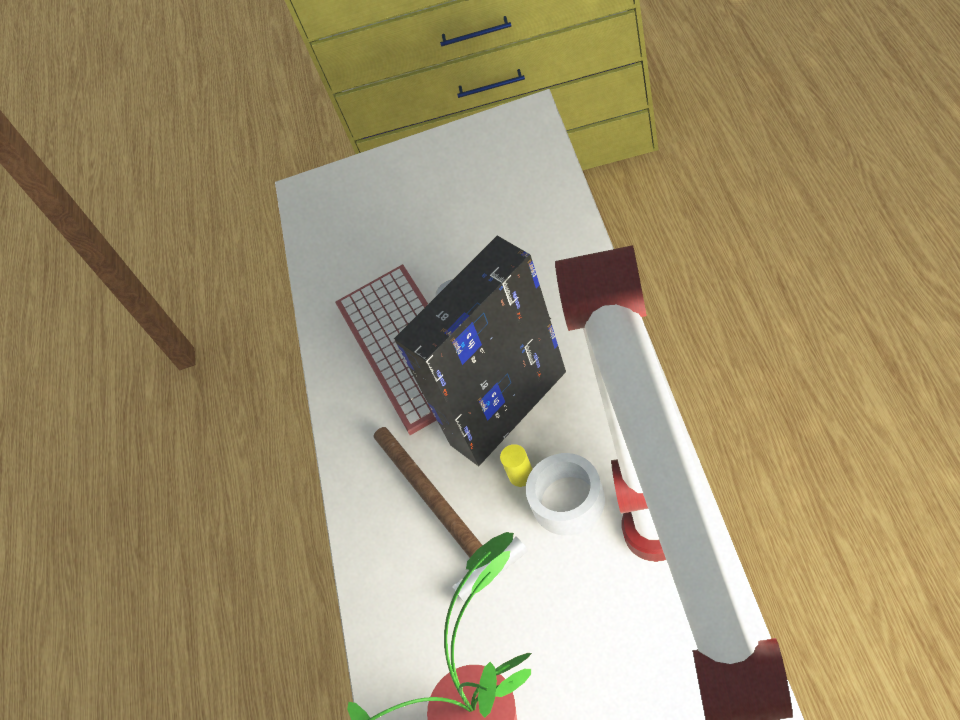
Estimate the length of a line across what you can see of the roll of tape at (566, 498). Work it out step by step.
Physical size ~ 11.2 cm
Edges: (552, 455), (578, 533)
Size in pixels = sqrt((578 - 552)**2 + (533 - 455)**2) = 82 px
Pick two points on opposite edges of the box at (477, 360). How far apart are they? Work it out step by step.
Physical size ~ 21.4 cm
Edges: (431, 407), (542, 296)
Size in pixels = sqrt((542 - 431)**2 + (407 - 296)**2) = 157 px
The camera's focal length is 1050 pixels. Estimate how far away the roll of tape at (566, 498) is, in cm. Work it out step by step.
Distance = focal length * physical size / size in pixels = 1050 * 11.2 / 82 = 143.4 cm
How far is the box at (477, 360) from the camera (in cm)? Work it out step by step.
Distance = focal length * physical size / size in pixels = 1050 * 21.4 / 157 = 143.1 cm
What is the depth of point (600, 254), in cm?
93.7
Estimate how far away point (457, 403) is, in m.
1.400
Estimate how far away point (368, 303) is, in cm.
172.9
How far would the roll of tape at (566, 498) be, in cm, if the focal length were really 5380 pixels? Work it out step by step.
Distance = focal length * physical size / size in pixels = 5380 * 11.2 / 82 = 734.8 cm
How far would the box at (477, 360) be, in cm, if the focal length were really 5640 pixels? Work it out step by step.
Distance = focal length * physical size / size in pixels = 5640 * 21.4 / 157 = 768.8 cm
